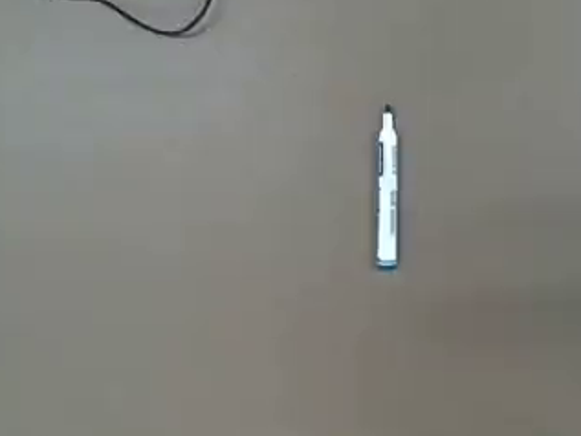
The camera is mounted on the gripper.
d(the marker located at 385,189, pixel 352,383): 0.172 m.
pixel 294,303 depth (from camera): 0.614 m.
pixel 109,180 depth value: 0.620 m.
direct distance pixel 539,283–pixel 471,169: 0.112 m.
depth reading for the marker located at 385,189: 0.590 m.
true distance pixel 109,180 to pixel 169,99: 0.087 m.
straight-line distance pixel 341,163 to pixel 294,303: 0.126 m.
